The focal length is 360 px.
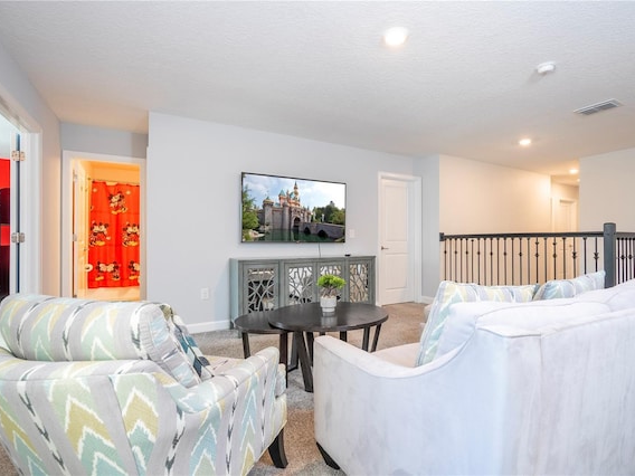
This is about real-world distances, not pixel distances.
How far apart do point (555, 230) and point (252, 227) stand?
5.86m

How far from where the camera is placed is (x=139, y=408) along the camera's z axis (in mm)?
840

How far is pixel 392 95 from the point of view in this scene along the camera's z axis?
3.13 metres

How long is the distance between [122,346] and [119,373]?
10cm

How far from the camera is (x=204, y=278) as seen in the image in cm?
395

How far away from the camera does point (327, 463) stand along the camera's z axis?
1.55 meters

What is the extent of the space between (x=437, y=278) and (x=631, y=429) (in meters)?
4.09

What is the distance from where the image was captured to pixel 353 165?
4.96 m

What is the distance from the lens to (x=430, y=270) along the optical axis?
5.36 meters

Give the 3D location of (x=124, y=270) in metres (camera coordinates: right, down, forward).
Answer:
(-3.62, 0.62, 6.98)

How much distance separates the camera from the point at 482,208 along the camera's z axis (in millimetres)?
5666

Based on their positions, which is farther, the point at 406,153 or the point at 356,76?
the point at 406,153

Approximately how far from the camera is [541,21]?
2.03 metres

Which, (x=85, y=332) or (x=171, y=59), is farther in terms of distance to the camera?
(x=171, y=59)

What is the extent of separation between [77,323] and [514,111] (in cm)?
381

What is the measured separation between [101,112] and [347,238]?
10.1 ft

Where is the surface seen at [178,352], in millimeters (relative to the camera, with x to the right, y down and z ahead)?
(-386, 319, 1026)

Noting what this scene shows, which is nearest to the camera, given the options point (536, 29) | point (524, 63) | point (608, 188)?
point (536, 29)

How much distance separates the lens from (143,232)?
4548mm

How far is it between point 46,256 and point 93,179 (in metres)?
3.71

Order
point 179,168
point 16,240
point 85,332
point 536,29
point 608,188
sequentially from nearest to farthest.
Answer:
point 85,332 < point 536,29 < point 16,240 < point 179,168 < point 608,188

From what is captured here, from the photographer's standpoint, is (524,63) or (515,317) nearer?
(515,317)

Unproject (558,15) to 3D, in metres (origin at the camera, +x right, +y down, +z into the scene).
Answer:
(1.35, -1.25, 1.97)
